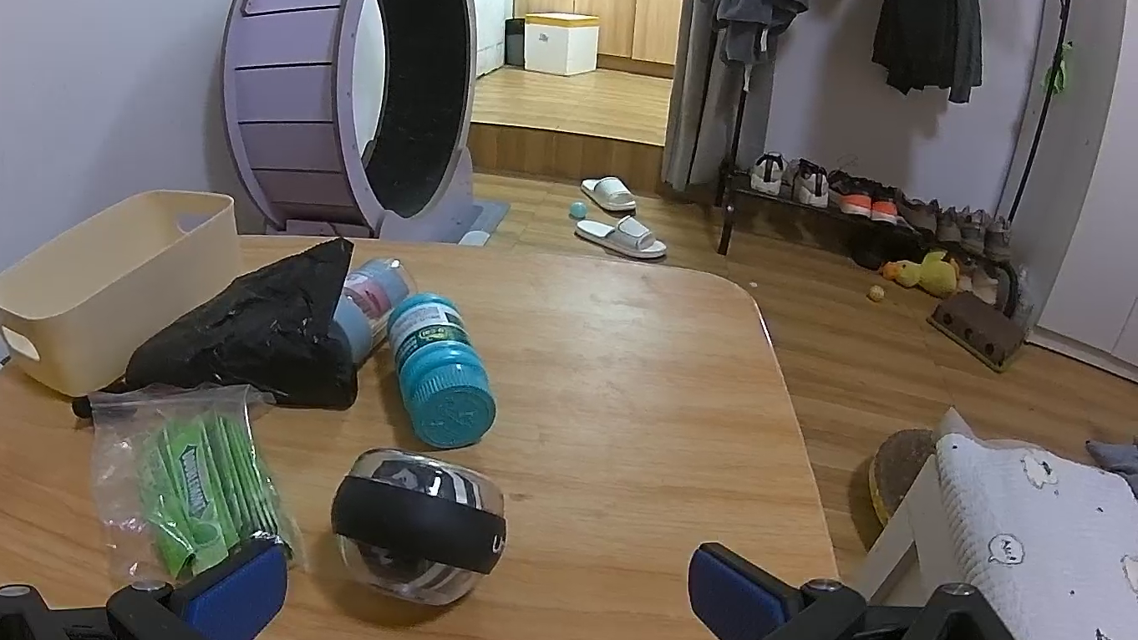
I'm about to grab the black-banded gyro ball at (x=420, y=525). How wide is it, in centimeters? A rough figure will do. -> That'd be about 7 centimeters.
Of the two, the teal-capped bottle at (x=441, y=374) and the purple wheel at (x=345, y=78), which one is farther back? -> That's the purple wheel.
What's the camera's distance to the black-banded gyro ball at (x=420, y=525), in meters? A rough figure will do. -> I'd say 0.22 meters.
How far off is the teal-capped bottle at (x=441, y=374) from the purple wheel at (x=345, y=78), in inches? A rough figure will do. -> 36 inches
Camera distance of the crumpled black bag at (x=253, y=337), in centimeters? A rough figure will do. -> The depth is 34 centimeters.
